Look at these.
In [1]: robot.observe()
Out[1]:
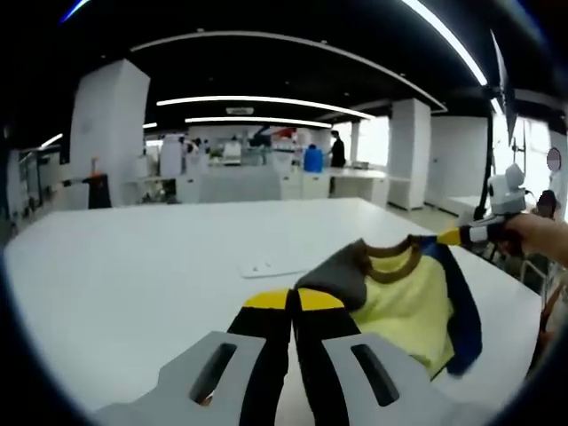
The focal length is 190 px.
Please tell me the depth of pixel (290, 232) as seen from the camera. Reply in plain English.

Depth: 0.627 metres.

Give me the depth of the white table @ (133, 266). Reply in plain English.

The depth is 0.360 metres.

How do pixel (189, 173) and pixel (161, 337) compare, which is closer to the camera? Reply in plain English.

It looks like pixel (161, 337) is nearer.

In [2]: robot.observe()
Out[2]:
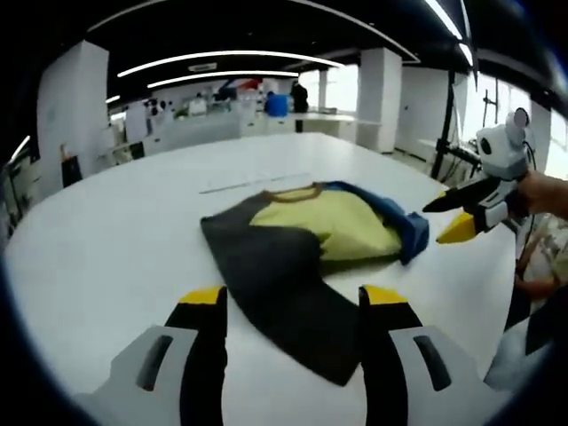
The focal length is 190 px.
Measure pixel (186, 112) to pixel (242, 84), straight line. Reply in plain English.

Roughly 1.840 metres in a straight line.

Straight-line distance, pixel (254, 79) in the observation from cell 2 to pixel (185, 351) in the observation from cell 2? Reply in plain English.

About 6.203 metres, straight-line.

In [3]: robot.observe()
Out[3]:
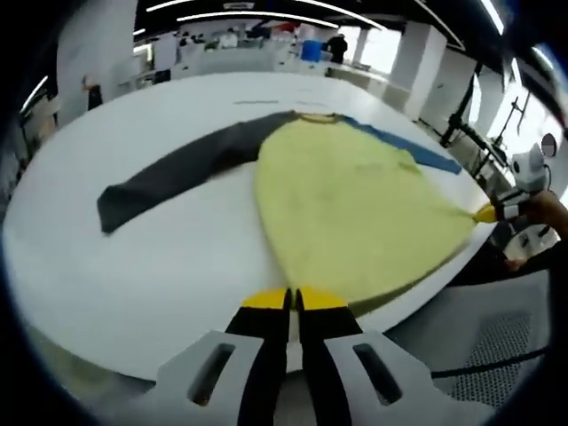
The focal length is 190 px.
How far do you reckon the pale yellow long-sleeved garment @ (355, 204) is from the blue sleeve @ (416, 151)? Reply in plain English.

Straight line: 0.347 metres.

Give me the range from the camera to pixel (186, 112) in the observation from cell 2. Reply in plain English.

About 4.223 metres.

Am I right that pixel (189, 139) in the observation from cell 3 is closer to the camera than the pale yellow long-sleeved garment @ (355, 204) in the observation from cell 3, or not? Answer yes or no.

No

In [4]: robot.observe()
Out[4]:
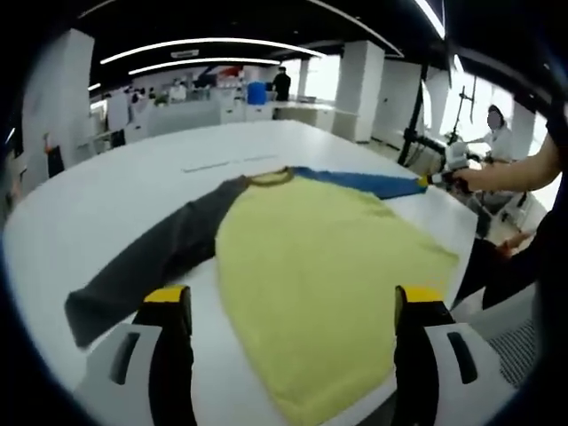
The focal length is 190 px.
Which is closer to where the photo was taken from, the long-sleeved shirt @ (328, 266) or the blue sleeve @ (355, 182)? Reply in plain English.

Closer: the long-sleeved shirt

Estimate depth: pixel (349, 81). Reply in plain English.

Pixel (349, 81) sits about 3.405 metres away.

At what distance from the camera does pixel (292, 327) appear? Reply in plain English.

That's 0.172 metres.

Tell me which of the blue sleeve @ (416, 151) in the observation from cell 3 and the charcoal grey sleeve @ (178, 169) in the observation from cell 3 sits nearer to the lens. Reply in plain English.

The charcoal grey sleeve, it seems.

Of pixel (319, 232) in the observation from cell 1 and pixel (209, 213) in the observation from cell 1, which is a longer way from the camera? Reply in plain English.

That would be pixel (209, 213) in the observation from cell 1.

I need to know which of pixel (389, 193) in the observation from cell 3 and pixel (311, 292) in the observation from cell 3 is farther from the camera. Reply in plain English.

Pixel (389, 193) in the observation from cell 3 is the more distant one.

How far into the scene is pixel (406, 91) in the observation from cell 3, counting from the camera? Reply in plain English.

Approximately 2.748 metres.

